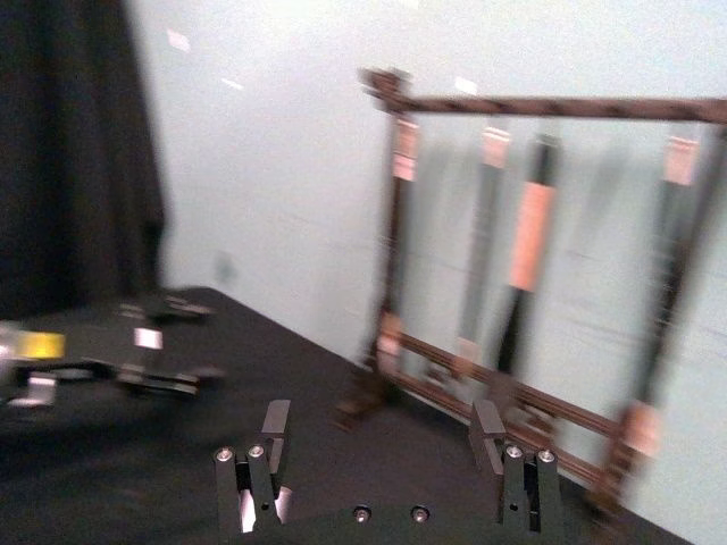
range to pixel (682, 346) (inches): 13.4
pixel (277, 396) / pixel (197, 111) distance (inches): 21.5
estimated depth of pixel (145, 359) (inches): 14.3
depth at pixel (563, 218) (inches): 15.3
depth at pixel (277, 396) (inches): 20.9
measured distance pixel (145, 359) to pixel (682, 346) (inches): 16.7
